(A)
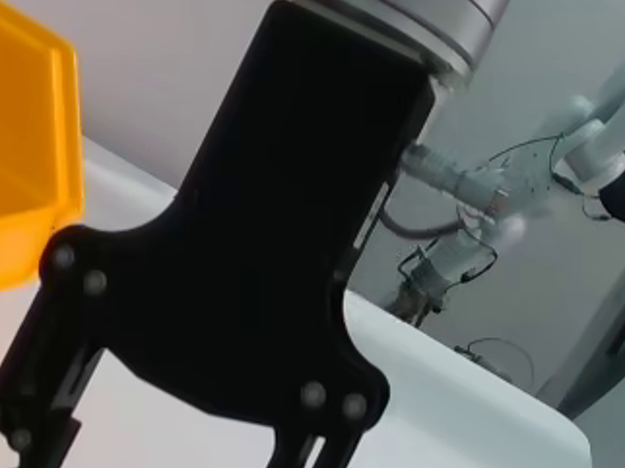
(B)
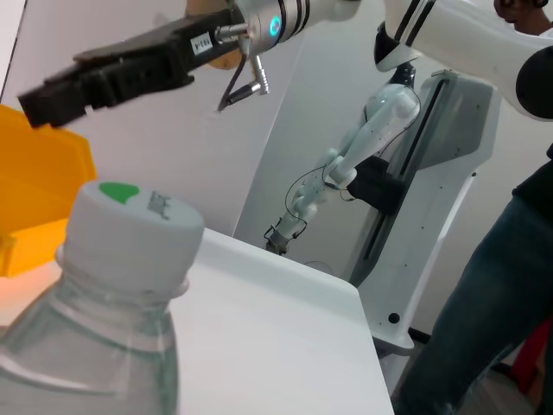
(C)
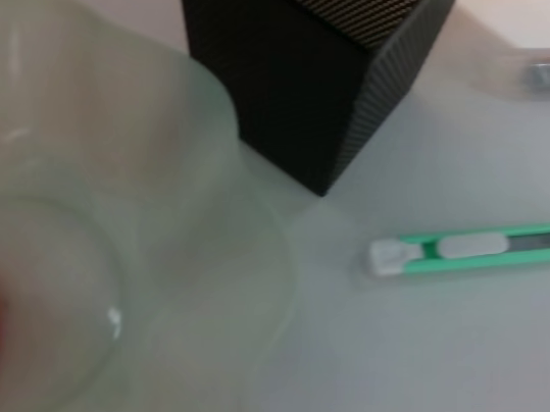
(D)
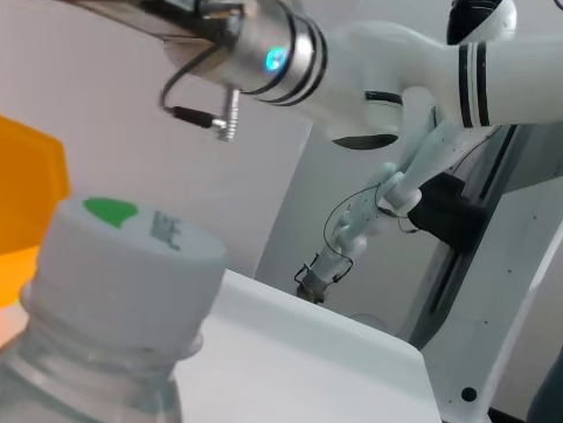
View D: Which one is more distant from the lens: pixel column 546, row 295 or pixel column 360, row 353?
Pixel column 546, row 295 is further away.
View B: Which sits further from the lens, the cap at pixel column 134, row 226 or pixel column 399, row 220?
Pixel column 399, row 220 sits farther back.
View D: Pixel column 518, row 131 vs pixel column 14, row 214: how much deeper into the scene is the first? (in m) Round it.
1.5m, approximately.
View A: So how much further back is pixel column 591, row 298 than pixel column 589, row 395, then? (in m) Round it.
Close to 0.4m.
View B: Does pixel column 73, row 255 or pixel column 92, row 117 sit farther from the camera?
pixel column 92, row 117
